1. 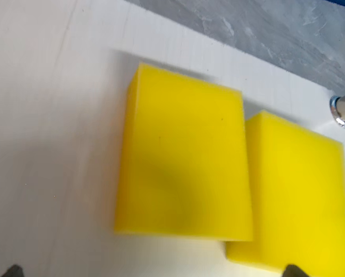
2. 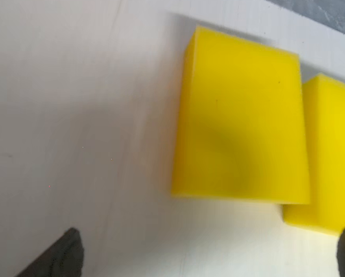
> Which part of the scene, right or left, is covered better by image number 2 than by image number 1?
left
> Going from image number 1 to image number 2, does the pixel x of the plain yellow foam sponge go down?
no
